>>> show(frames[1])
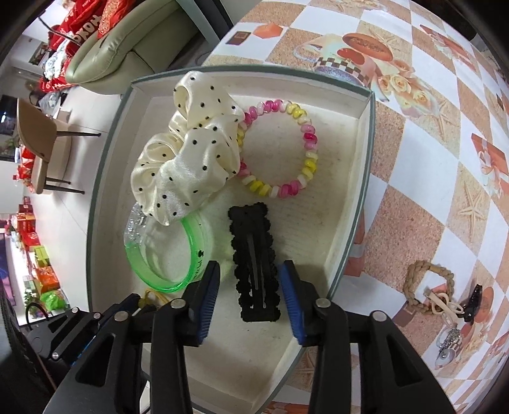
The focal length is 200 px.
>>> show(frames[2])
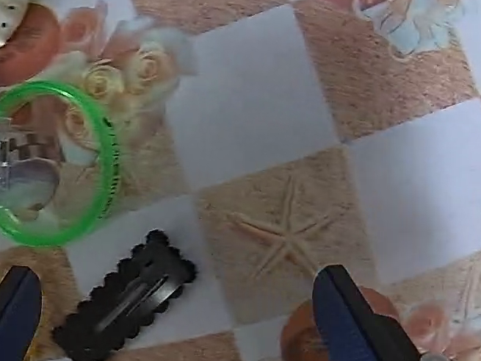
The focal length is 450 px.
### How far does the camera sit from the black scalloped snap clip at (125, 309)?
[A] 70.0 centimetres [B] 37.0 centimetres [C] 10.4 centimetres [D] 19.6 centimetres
[D]

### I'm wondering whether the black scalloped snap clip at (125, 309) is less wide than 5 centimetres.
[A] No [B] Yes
[B]

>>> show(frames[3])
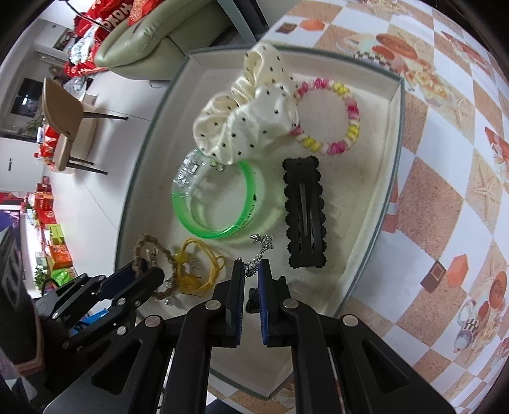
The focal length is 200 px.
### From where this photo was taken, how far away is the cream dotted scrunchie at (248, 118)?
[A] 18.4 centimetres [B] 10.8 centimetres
[B]

